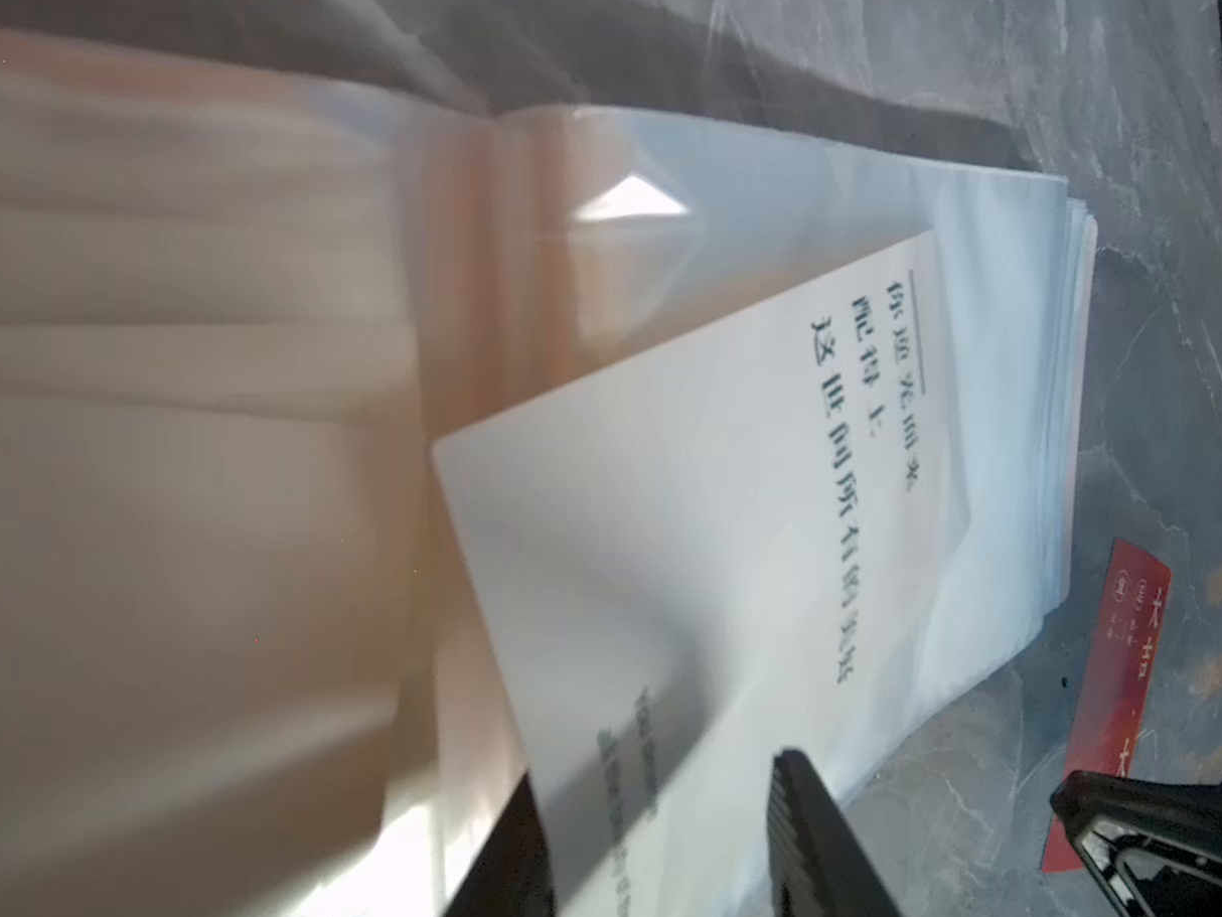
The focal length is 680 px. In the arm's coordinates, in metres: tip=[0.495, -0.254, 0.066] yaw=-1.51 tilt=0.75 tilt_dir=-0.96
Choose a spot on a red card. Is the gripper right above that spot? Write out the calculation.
Red card: at (1114, 685)
Spot straight below the gripper: (586, 713)
Offset right in the image ≈ 0.306 m
Offset up in the image ≈ -0.103 m, ignoring height (the point only appears above the landing spot because of the viewpoint)
Image right, in the arm's axes = (cos(yaw), sin(yaw)) = (cos(-1.51), sin(-1.51)) = (0.061, -0.998)
Image up, in the arm's axes = (-sin(yaw), cos(yaw)) = (0.998, 0.061)
Move = offset right × image right + offset up × image up = 0.306 × (0.061, -0.998) + (-0.103) × (0.998, 0.061) = (-0.084, -0.312) m
Goal = tip + move = (0.495, -0.254) + (-0.084, -0.312) = (0.411, -0.566) m
Length of the move = √((-0.084)² + (-0.312)²) = 0.323 m
Lined up (within 0.02 m)? 0.323 ≥ 0.02, so no
